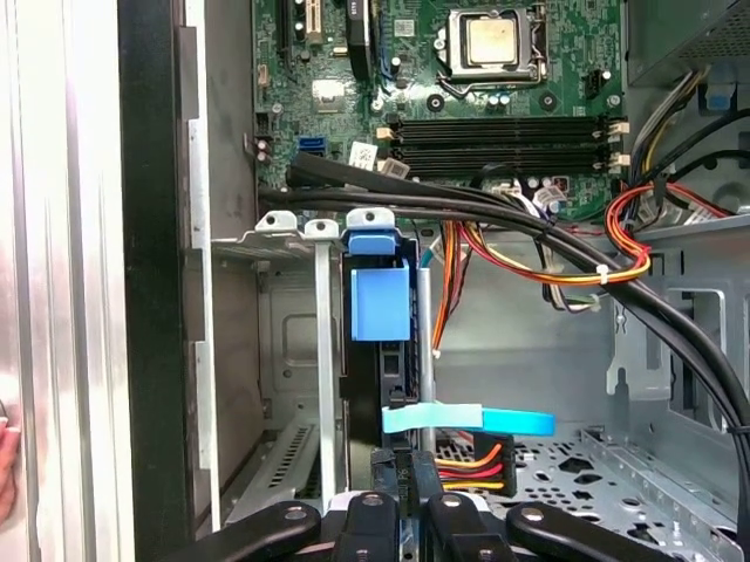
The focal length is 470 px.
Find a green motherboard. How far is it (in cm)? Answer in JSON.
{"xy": [308, 93], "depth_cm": 30.8}
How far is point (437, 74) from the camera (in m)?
0.306
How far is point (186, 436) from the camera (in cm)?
15.5
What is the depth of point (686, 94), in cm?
29.0
